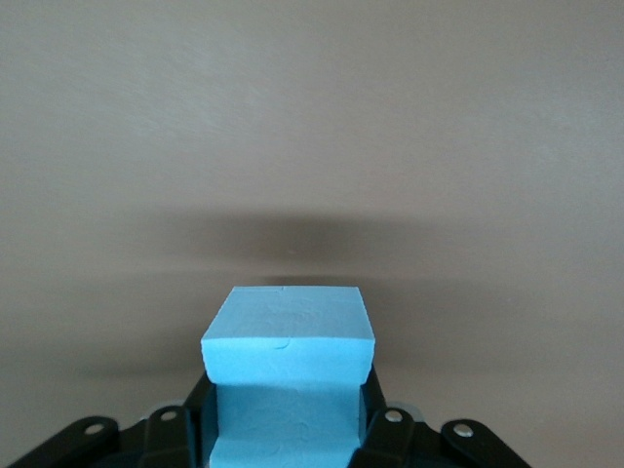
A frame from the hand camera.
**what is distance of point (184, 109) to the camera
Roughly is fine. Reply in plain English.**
Point (184, 109) sits about 0.21 metres away.

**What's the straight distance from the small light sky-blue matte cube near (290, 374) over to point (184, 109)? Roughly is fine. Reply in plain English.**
Estimated: 0.16 metres.

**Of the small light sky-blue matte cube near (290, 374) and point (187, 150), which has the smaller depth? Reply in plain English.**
Pretty sure it's the small light sky-blue matte cube near (290, 374).

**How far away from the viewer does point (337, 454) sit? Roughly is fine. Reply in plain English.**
0.15 metres.

